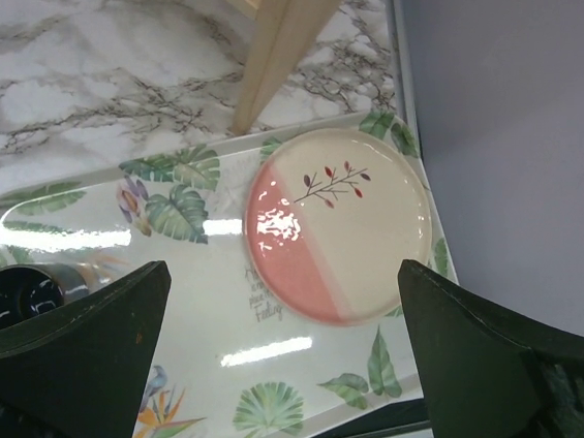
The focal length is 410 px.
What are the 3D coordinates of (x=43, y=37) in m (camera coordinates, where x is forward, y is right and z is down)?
(0.404, -0.248, -0.181)

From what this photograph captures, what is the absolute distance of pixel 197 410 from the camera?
0.391 metres

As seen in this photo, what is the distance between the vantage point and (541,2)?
338 mm

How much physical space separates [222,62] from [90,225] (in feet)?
0.717

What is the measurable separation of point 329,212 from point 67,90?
0.954ft

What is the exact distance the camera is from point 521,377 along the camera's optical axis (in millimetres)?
68

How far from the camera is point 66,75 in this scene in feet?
1.326

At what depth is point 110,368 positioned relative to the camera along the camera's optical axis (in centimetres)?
10.4

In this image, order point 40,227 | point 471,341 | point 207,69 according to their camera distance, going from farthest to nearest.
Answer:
point 207,69
point 40,227
point 471,341

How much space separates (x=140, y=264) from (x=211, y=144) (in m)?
0.137

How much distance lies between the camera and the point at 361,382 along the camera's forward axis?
42.9cm

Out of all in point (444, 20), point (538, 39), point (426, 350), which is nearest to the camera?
point (426, 350)

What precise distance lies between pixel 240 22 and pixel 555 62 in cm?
31.5

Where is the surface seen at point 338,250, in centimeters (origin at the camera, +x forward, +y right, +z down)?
(43.0, 4.9, 3.3)

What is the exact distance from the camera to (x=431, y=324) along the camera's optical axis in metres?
0.114

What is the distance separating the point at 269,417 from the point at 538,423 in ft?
1.260

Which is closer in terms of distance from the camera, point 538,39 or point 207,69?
point 538,39

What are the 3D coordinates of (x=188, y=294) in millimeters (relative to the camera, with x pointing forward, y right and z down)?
(400, -101, 74)

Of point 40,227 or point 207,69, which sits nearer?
point 40,227

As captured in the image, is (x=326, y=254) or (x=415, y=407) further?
(x=415, y=407)

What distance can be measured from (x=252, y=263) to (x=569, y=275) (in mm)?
283

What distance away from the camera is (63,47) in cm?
40.7

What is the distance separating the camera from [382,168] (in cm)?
45.4
